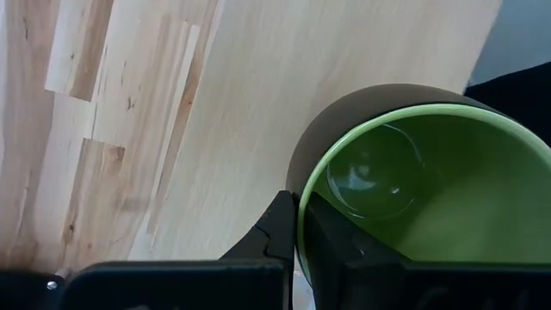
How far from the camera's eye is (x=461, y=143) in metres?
0.124

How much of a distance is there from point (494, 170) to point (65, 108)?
37.2cm

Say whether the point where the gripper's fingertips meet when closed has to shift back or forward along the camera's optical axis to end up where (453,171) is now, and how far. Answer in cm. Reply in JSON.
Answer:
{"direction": "forward", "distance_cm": 2.8}

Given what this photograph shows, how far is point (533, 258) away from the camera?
0.105 meters

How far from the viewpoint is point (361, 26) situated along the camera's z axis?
0.196 metres

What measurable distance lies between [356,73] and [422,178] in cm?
8.9

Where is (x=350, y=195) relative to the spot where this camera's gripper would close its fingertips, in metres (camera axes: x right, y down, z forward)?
(0.033, 0.003, 0.053)

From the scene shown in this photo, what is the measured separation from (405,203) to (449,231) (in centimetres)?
2.8

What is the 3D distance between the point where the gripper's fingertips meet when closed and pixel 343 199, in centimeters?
6.1

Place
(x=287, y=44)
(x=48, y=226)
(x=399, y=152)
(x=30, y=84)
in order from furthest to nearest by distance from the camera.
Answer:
1. (x=48, y=226)
2. (x=30, y=84)
3. (x=287, y=44)
4. (x=399, y=152)

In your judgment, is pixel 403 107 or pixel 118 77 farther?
pixel 118 77

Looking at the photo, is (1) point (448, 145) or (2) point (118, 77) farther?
(2) point (118, 77)

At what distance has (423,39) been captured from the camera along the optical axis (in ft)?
0.677

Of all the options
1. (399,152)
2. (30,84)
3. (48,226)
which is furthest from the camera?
(48,226)

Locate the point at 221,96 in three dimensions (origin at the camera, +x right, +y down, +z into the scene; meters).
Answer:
(-0.037, -0.041, 0.186)

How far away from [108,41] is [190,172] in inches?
8.05

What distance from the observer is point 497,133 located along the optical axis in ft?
0.334

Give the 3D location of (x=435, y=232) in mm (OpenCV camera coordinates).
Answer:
(81, 39, 143)

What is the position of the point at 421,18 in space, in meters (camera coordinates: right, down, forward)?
(0.106, -0.102, 0.203)

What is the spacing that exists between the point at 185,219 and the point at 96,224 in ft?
0.666

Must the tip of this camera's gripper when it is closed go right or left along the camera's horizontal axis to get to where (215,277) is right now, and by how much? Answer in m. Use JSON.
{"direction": "left", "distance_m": 0.018}

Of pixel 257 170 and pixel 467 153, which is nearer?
pixel 467 153

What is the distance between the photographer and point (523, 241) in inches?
4.31

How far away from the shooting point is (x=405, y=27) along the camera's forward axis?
7.94 inches

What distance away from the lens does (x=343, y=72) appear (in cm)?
20.0

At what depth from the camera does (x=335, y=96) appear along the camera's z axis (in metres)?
0.204
